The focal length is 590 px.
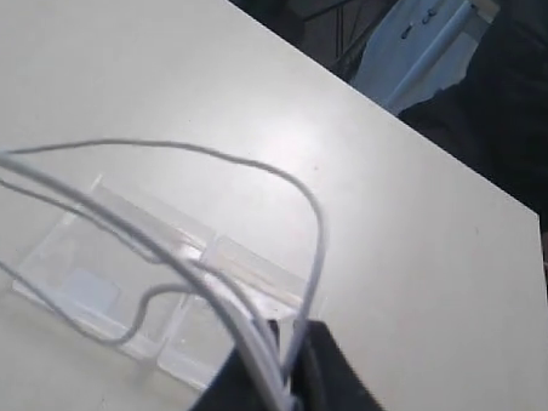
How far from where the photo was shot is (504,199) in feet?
2.412

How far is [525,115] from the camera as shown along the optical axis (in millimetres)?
872

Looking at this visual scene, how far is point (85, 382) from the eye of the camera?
0.329m

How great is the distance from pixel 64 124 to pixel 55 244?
0.115m

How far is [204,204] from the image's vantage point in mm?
469

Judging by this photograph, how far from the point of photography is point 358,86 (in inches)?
90.44

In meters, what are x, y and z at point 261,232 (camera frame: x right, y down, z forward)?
(-0.010, 0.021, 0.479)

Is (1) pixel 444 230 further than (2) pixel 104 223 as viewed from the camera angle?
Yes

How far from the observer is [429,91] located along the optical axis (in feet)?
6.183

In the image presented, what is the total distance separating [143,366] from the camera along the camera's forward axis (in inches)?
13.86

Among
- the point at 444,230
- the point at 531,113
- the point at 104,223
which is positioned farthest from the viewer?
the point at 531,113

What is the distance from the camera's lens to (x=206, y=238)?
445 mm

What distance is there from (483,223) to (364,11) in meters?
2.148

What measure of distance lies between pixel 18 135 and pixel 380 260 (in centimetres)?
30.9

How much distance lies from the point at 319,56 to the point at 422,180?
196.6 cm

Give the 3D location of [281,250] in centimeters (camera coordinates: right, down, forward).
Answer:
(0.6, 3.6, 47.7)

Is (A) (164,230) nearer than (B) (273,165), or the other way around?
(A) (164,230)

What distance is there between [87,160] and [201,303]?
0.449ft

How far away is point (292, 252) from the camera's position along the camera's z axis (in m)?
0.481

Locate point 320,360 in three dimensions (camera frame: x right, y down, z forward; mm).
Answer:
(8, 25, 97)

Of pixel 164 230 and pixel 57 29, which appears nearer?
pixel 164 230

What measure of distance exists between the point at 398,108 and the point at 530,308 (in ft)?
4.653

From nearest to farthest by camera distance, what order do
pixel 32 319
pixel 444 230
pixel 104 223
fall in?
1. pixel 32 319
2. pixel 104 223
3. pixel 444 230
